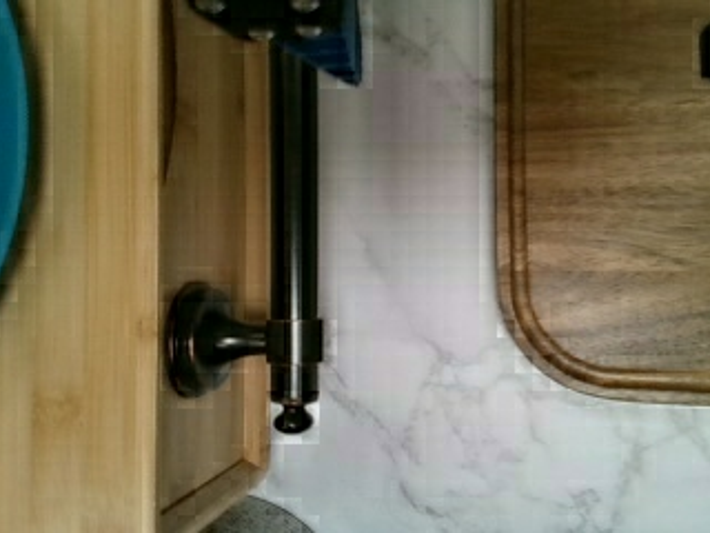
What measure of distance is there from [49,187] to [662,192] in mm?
275

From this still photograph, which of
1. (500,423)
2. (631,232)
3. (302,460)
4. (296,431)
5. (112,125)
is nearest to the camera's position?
(112,125)

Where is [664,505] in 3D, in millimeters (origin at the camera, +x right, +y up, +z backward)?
(157, -121, -341)

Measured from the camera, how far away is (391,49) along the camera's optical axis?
1.242 ft

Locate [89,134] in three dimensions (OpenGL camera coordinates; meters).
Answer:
(-0.103, 0.051, -0.272)

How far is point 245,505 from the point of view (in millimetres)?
379

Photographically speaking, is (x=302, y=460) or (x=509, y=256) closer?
(x=509, y=256)

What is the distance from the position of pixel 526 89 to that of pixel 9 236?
0.246 m

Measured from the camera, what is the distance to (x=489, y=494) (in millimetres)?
361

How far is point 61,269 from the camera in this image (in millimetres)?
273

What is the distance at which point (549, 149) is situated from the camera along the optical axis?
1.128 feet

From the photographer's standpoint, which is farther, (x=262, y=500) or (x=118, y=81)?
(x=262, y=500)

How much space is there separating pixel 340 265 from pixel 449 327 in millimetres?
70

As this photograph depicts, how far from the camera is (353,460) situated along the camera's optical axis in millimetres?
377

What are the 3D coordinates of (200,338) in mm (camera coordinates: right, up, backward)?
(-64, -30, -290)

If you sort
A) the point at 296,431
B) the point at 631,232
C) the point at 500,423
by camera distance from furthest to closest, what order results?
the point at 500,423 → the point at 631,232 → the point at 296,431

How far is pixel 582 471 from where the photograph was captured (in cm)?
35.0

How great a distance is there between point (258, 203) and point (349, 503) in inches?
6.74

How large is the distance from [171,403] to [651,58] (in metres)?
0.278

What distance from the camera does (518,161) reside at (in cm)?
34.9

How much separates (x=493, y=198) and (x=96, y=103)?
19.8 centimetres

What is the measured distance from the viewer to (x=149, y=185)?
26.6 centimetres
